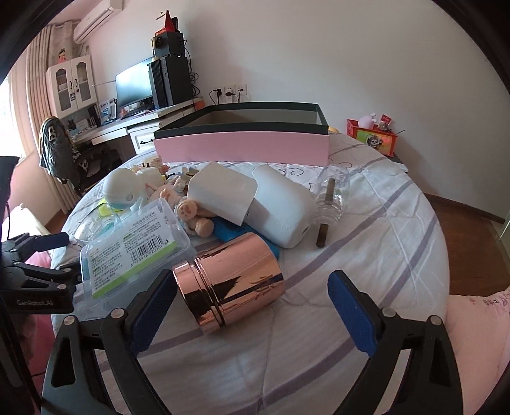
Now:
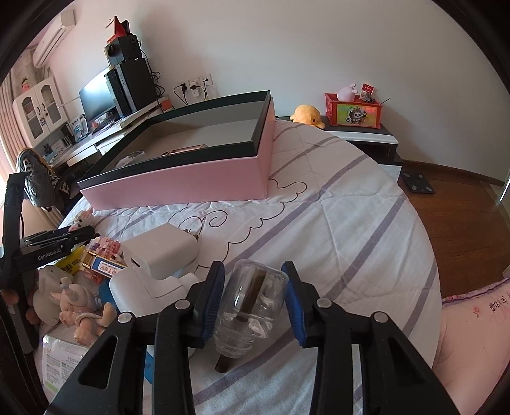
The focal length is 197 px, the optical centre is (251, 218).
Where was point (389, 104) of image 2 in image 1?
[403, 135]
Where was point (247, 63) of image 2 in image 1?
[281, 80]
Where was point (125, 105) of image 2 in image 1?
[162, 97]
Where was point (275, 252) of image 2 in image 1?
[341, 190]
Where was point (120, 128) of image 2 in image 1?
[156, 116]
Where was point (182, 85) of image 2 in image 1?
[218, 90]
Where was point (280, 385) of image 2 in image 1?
[365, 253]
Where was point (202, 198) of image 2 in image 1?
[280, 160]
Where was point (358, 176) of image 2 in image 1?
[383, 165]
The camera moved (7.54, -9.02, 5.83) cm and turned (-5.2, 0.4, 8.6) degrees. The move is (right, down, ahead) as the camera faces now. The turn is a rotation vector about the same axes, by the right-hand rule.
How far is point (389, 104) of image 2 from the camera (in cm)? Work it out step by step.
Same point in image 1: (403, 135)
Lens distortion: too large to triangulate
Estimated depth ≈ 93.0 cm
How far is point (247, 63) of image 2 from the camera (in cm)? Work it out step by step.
Same point in image 1: (281, 80)
Lens distortion: too large to triangulate
Estimated depth ≈ 95.1 cm
